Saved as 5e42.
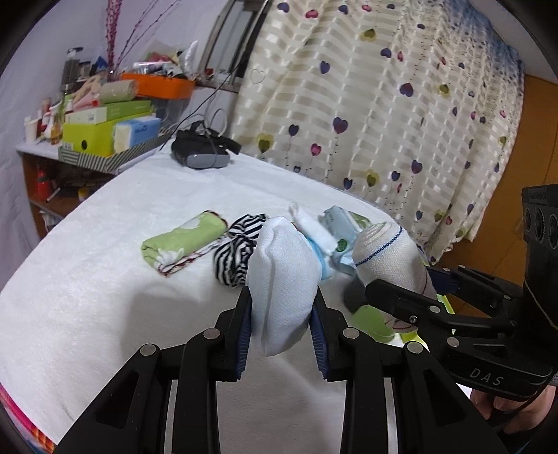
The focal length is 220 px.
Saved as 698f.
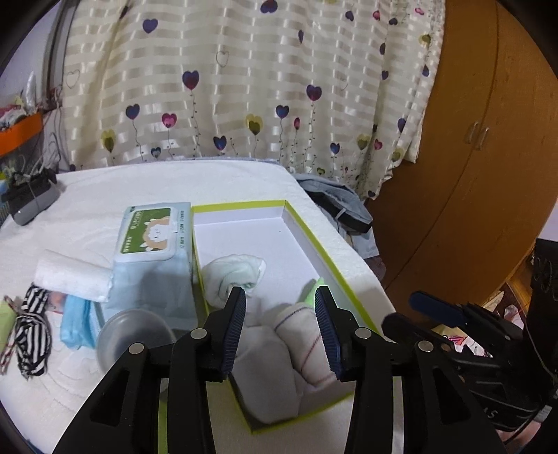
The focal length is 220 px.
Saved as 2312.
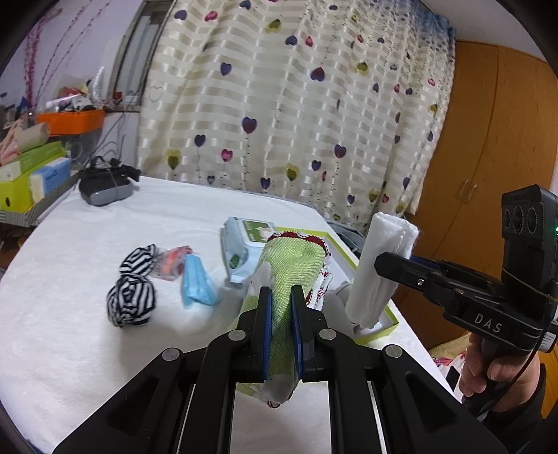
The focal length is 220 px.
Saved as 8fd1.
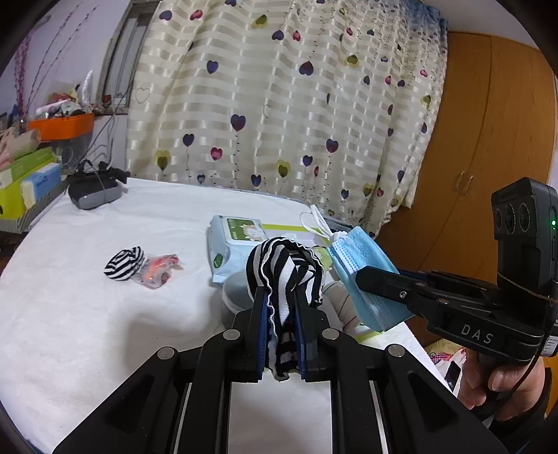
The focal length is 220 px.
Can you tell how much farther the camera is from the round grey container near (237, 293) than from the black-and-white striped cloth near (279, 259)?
11.9 centimeters
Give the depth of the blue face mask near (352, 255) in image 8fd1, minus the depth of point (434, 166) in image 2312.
-69.6 centimeters
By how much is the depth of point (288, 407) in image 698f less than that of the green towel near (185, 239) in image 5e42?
10.1 centimeters
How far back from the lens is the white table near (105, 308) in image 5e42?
15.3 centimeters
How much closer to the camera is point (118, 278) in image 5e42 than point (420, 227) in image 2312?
76.1 centimeters
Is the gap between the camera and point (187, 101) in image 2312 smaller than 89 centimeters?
Yes
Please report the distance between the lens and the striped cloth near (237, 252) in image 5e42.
25.1 centimeters
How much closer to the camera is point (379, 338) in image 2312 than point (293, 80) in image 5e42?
28.7 centimeters
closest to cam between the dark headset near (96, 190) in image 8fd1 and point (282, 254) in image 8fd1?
Point (282, 254) in image 8fd1
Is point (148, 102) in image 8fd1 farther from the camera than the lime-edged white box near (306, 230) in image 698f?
Yes
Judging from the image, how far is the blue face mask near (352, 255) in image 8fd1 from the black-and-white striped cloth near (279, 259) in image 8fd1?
6.9 centimeters
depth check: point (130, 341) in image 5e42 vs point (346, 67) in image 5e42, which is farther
Point (346, 67) in image 5e42
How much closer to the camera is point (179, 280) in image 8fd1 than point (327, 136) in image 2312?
49.1 centimeters
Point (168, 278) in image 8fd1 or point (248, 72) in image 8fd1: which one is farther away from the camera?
Point (248, 72) in image 8fd1
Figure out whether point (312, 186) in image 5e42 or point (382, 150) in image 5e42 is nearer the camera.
Point (312, 186) in image 5e42
